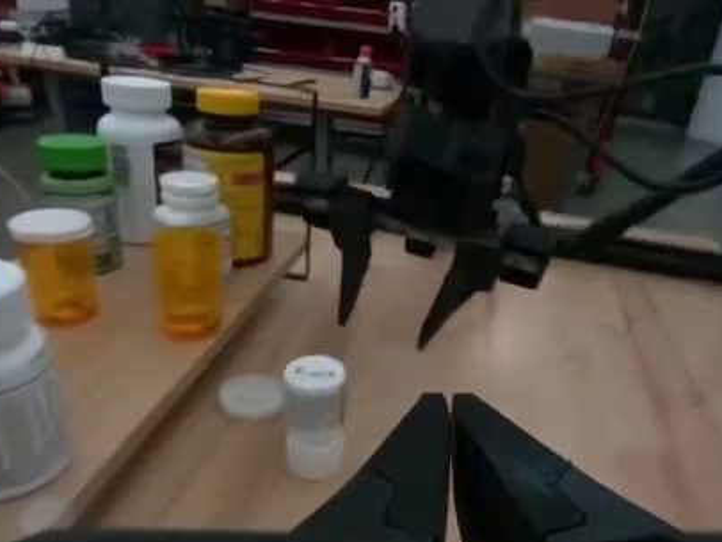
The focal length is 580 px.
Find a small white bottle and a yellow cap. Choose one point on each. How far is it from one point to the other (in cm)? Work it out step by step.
Small white bottle: pixel (141, 130), depth ≈ 45.4 cm
Yellow cap: pixel (219, 100), depth ≈ 42.7 cm
Difference across the image ≈ 7.2 cm
Depth difference = 45.4 - 42.7 = 2.7 cm
Total distance = sqrt(difference across the image^2 + depth difference^2) = sqrt(7.2^2 + 2.7^2) = 7.7 cm
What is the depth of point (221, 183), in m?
0.437
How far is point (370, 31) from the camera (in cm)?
311.6
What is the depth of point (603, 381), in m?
0.474
